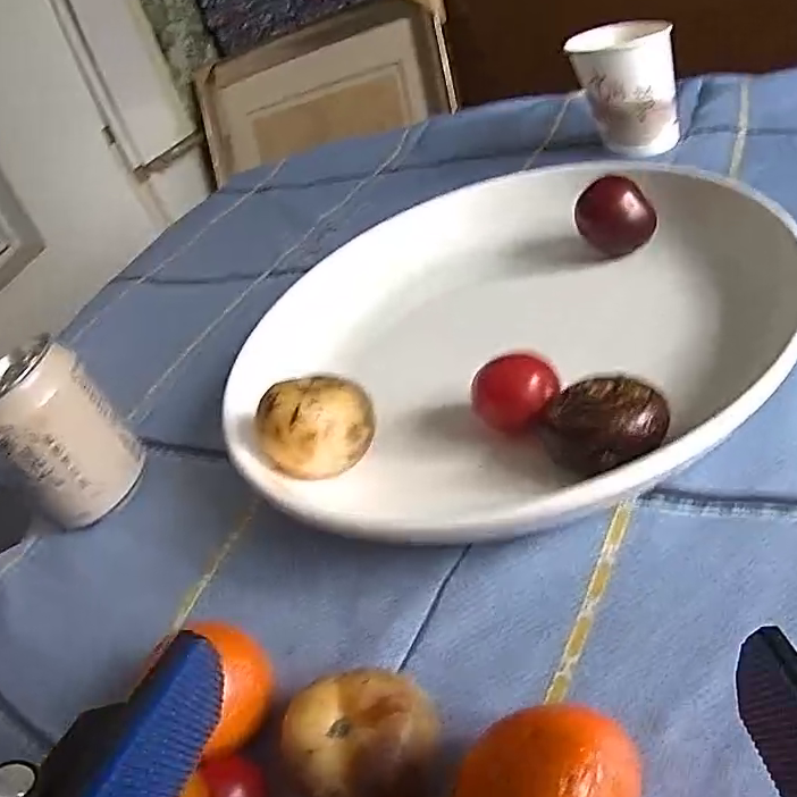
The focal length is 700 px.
the yellow fruit at 315,425, width
(Unit: meters) -> approximately 0.046m
Give the depth of the red fruit at 513,391 relative to the camera. (Unit: meters) -> approximately 0.246m
what depth is the dark red plum at 615,215 at
(Unit: meters) -> approximately 0.323m
Distance from camera: which is greater, the paper cup at 627,87 or the dark brown fruit at 606,422? -> the paper cup
What's the straight distance from the paper cup at 627,87 over to the large orange at 547,794 (meters)? -> approximately 0.418m
